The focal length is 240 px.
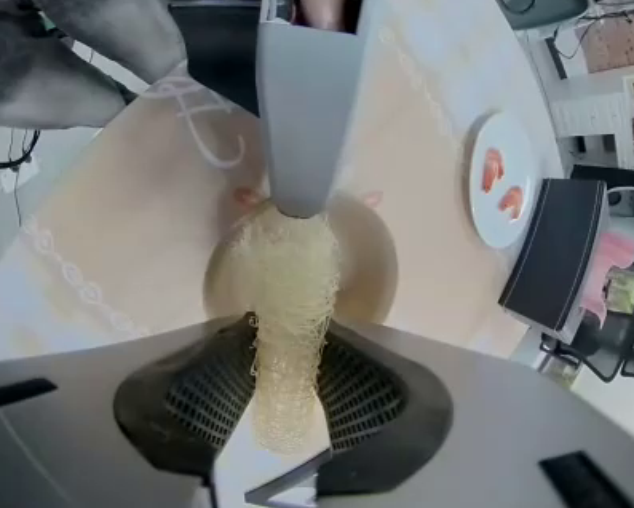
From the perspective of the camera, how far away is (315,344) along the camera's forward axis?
100 millimetres

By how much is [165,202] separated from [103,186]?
1.91 inches

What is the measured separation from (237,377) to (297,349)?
0.026 m

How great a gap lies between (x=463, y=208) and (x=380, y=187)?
0.367 ft

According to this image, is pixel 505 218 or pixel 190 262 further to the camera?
pixel 505 218

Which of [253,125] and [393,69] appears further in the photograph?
[393,69]

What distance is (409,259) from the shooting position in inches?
8.98

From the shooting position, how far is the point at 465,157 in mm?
220

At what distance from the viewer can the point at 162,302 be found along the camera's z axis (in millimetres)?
164

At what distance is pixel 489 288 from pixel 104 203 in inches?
16.52

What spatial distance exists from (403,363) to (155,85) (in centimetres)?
20.0

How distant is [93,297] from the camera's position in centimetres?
14.5

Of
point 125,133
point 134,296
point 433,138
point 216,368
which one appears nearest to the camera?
point 216,368

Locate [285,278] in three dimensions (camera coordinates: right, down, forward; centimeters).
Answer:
(-1.2, 1.0, 9.3)

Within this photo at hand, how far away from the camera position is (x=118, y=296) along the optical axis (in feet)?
0.498

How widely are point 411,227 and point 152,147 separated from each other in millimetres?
222

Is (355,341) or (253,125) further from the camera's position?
(253,125)

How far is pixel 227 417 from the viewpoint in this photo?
88 mm

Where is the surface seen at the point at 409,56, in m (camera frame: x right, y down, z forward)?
(0.091, -0.172, 0.167)

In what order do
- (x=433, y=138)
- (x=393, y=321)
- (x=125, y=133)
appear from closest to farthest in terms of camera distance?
(x=125, y=133), (x=433, y=138), (x=393, y=321)

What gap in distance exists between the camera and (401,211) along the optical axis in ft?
0.684

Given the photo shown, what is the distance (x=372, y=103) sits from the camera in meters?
0.170

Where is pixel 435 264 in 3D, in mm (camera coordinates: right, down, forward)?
(121, 14, 243)
